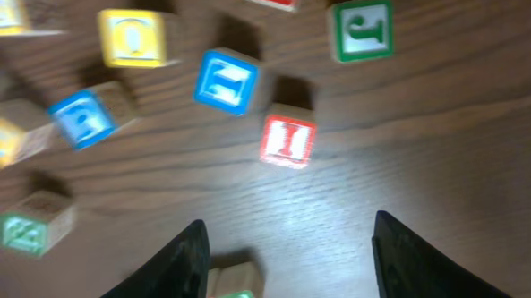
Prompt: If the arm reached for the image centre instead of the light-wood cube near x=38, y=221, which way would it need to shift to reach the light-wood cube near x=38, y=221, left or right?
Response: left

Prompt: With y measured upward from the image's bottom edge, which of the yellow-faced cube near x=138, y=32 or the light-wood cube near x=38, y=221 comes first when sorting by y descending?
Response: the yellow-faced cube

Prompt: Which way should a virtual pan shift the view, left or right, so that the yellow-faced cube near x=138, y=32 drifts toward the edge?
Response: right

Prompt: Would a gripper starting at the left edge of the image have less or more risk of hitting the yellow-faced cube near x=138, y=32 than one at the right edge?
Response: more

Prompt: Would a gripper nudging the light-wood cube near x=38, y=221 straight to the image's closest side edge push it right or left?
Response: left

